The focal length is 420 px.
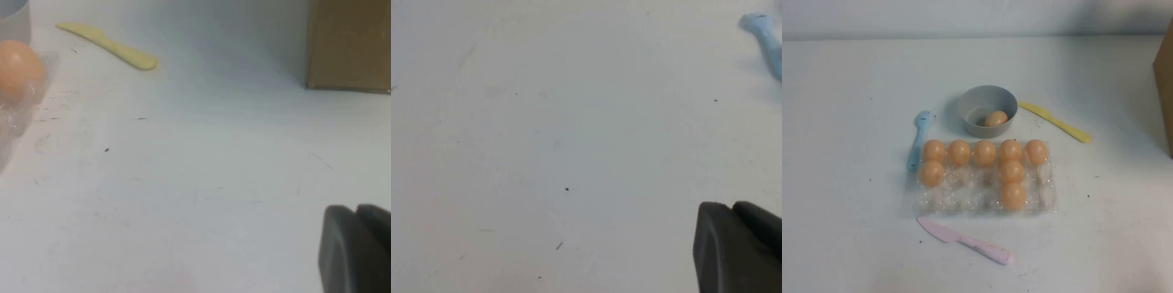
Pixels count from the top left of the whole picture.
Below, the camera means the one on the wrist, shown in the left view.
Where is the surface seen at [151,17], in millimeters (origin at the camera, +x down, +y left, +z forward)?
(-159, 54, 521)

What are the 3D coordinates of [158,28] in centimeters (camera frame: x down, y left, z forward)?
(-13.9, 4.3, 49.7)

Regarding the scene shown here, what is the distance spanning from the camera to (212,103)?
1.233ft

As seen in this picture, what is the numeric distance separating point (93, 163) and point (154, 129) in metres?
0.059

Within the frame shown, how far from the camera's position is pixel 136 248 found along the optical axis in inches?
10.36

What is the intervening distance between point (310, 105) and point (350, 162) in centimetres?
7.7

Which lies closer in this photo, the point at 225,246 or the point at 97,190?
the point at 225,246

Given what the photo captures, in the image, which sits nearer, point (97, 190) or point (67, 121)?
point (97, 190)

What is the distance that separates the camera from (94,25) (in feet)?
1.679

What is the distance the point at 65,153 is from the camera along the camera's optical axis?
0.339m

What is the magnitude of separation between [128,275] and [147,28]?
0.331 metres

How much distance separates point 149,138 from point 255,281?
0.500 feet

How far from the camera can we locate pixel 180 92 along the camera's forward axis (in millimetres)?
393

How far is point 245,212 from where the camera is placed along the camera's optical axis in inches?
10.92

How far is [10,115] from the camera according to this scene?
1.169ft

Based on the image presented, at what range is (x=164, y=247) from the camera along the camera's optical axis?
0.858ft
